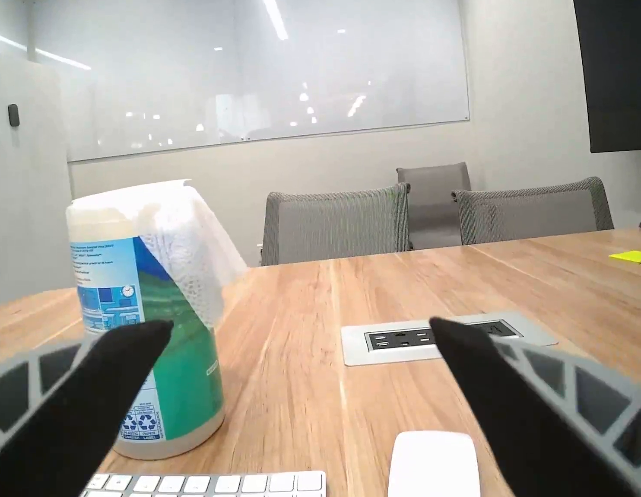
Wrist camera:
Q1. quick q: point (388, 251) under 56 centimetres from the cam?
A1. nope

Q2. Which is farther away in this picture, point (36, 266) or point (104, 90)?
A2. point (104, 90)

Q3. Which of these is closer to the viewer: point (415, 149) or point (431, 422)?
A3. point (431, 422)

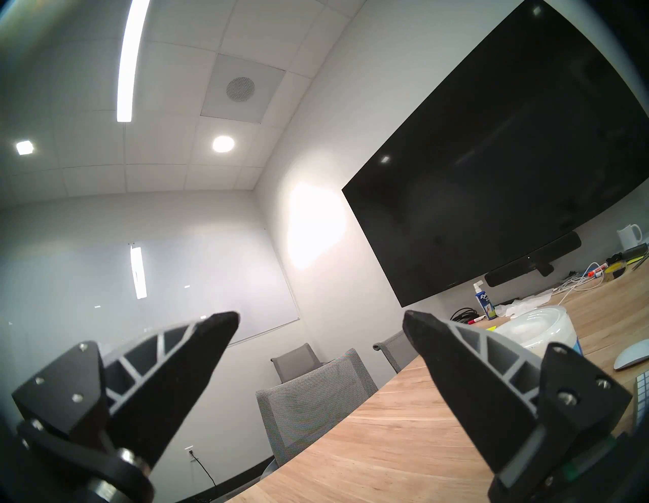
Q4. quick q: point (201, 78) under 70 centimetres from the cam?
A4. nope

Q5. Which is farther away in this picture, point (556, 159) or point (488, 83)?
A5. point (488, 83)

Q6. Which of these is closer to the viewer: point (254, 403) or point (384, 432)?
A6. point (384, 432)

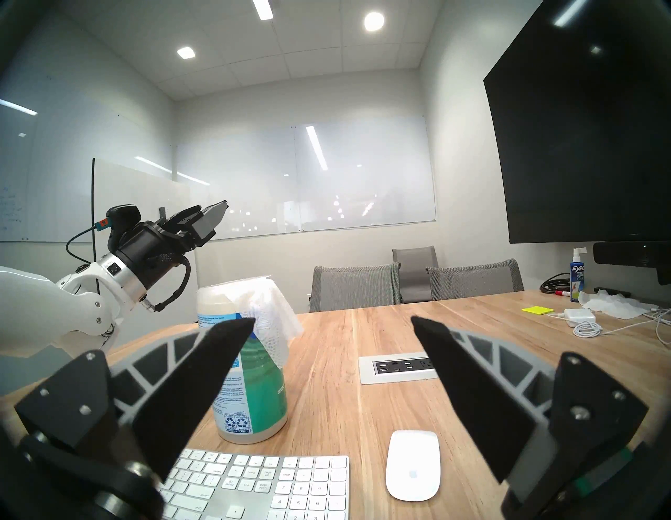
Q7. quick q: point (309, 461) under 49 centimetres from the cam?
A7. yep

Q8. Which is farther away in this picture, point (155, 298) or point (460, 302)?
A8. point (155, 298)

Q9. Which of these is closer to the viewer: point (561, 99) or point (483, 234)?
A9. point (561, 99)

